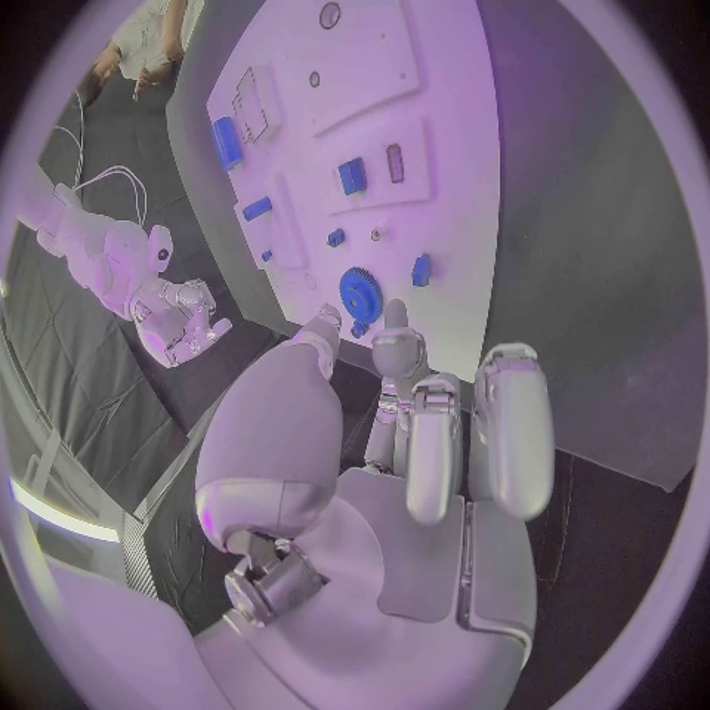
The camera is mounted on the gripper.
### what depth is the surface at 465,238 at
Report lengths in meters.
0.137 m.

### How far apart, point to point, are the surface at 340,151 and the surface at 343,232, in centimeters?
7.2 cm.

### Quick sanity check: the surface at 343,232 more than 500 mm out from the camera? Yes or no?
No.

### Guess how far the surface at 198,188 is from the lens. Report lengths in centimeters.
35.2 cm.

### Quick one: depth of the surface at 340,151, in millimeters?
146 mm.

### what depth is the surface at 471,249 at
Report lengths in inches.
5.5 in.

